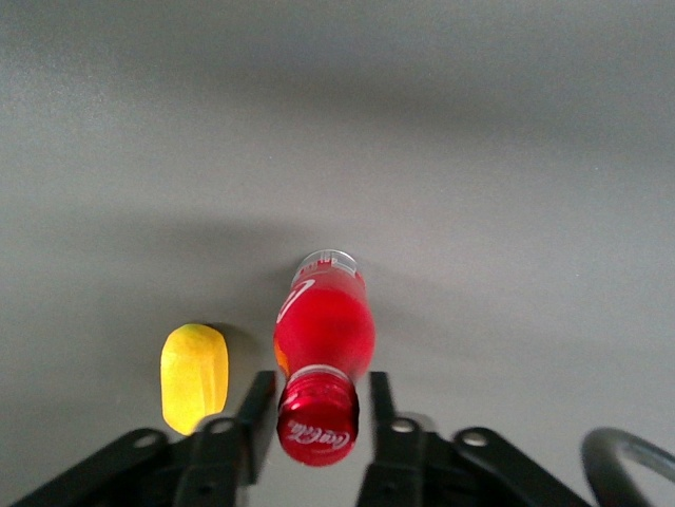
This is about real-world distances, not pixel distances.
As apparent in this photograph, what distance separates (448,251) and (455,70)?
127mm

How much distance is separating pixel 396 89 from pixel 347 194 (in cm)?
8.0

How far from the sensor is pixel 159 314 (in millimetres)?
303

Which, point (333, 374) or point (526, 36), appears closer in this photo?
point (333, 374)

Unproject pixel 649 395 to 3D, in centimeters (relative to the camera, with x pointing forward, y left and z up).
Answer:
(33.2, -25.3, -11.7)

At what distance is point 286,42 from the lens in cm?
27.1

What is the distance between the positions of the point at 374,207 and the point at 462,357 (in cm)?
13.7

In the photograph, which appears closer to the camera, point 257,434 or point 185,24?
point 257,434

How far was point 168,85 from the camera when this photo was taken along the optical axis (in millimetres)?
273

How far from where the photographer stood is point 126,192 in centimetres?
28.5

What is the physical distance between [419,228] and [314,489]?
0.760 ft

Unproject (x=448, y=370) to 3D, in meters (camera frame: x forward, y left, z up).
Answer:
(0.320, -0.084, -0.092)

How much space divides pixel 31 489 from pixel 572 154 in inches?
19.46

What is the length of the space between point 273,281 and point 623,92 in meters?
0.28

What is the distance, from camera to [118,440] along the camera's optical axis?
4.01 inches

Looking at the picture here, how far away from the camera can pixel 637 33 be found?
279 mm

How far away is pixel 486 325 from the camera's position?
0.32 m

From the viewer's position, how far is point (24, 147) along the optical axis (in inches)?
10.91

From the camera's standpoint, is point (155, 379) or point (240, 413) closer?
point (240, 413)

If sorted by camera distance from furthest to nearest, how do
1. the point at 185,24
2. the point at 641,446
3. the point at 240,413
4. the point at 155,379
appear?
the point at 641,446, the point at 155,379, the point at 185,24, the point at 240,413

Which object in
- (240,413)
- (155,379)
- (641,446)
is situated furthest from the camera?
(641,446)

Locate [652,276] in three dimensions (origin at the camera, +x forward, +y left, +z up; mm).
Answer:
(312, -241, -17)

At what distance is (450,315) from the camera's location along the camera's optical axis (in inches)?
12.28
